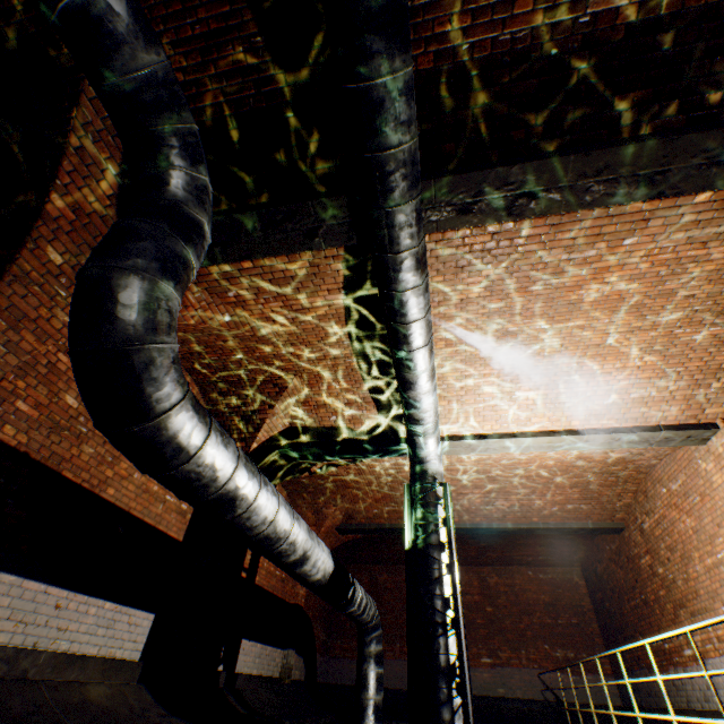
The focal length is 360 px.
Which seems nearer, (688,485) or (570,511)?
(688,485)

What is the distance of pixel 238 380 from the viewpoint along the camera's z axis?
680 centimetres

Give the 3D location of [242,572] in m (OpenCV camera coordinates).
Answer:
(-2.63, 4.66, 7.99)

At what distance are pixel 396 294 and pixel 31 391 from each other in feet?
14.1

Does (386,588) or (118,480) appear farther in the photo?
(386,588)

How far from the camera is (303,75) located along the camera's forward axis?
3.26 metres

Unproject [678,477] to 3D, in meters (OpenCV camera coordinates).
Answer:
(6.53, 2.39, 7.48)

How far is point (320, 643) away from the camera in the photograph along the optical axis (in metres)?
12.3

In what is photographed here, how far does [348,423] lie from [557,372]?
3892 mm

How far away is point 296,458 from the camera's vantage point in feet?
26.3

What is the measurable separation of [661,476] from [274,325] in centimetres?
893

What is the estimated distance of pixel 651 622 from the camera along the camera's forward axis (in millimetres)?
8984

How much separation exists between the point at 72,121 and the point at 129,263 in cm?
237

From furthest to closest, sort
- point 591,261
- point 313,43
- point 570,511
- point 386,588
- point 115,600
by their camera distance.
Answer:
point 386,588, point 570,511, point 115,600, point 591,261, point 313,43

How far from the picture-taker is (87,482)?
4.66 metres

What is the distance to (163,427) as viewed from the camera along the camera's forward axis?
245 centimetres

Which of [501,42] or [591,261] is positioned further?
[591,261]

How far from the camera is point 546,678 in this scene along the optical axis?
11703mm

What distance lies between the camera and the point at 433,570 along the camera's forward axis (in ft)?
18.0

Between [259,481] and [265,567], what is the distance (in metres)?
6.85

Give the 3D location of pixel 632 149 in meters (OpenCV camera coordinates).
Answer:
(2.42, -1.89, 3.23)

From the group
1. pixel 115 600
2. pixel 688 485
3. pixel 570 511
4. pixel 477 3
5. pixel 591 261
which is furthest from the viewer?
pixel 570 511

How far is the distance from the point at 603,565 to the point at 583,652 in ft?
10.6
